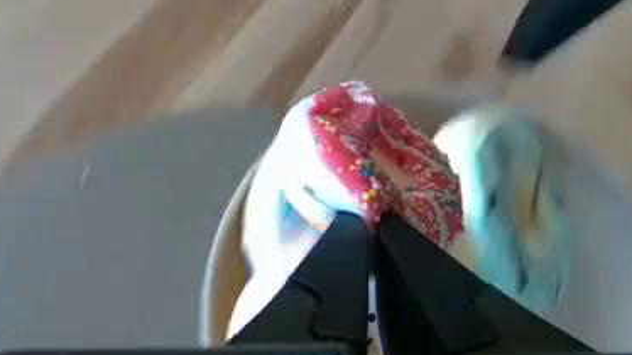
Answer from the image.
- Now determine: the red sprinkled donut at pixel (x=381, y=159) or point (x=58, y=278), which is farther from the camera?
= point (x=58, y=278)
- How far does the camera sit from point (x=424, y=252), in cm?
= 8.6
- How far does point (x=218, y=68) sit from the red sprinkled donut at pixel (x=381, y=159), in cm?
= 17.5
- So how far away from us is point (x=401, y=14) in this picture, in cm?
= 31.1
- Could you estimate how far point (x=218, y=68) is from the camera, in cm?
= 27.4
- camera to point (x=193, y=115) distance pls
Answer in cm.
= 26.0
